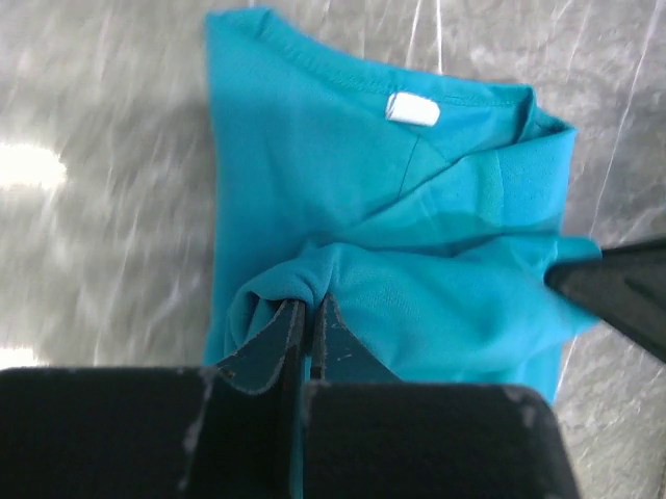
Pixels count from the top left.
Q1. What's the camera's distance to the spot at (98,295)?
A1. 158 millimetres.

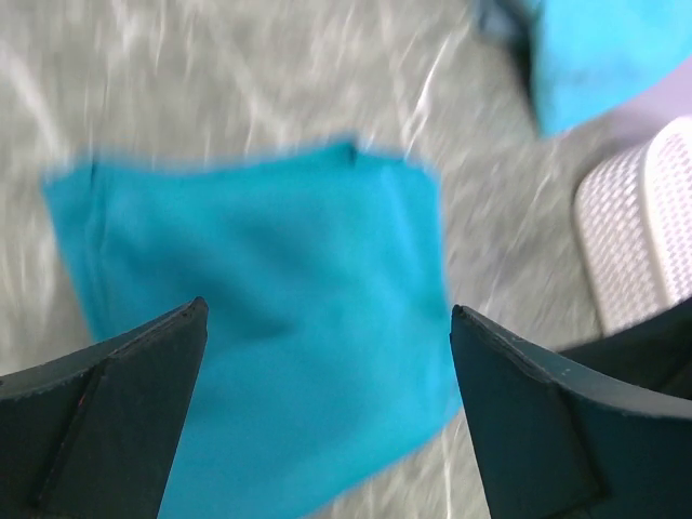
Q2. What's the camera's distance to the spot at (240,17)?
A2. 256 millimetres.

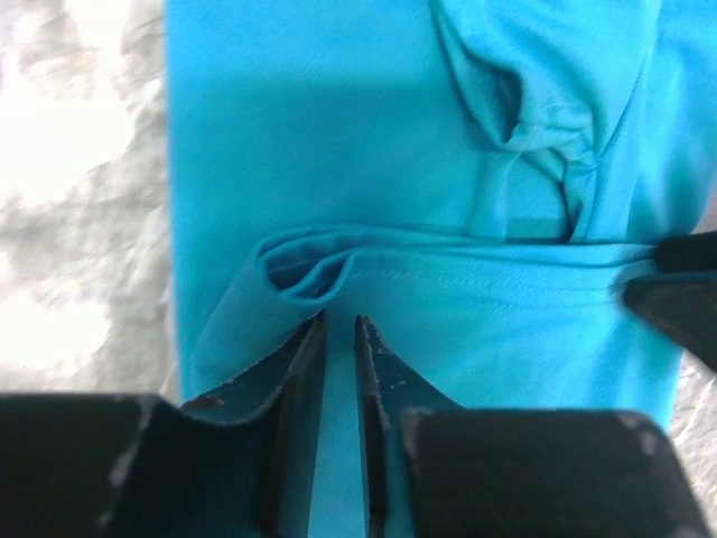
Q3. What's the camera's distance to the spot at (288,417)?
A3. 78 millimetres.

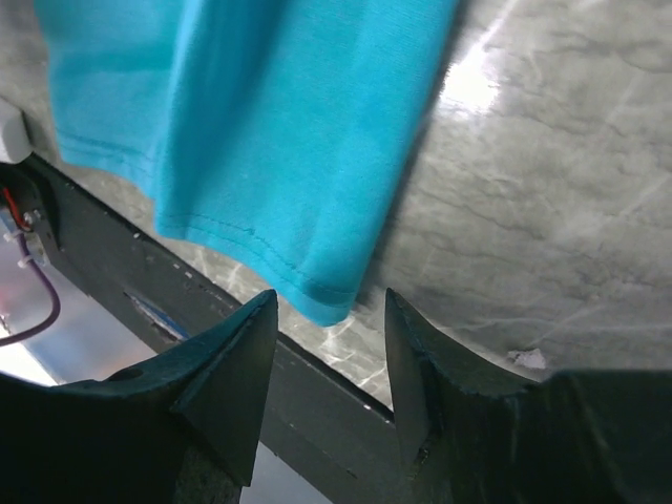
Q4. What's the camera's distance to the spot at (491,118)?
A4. 109 millimetres.

